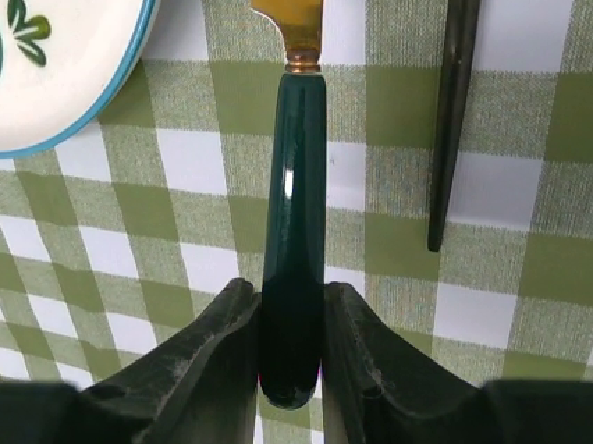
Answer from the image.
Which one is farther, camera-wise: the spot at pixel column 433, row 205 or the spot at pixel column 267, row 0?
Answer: The spot at pixel column 433, row 205 is more distant.
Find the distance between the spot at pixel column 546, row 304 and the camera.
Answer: 0.171 metres from the camera.
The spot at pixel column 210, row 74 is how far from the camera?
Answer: It's roughly 0.172 metres from the lens.
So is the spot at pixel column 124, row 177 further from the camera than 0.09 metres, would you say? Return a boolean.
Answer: true
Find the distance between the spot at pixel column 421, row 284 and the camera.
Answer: About 0.185 metres from the camera.
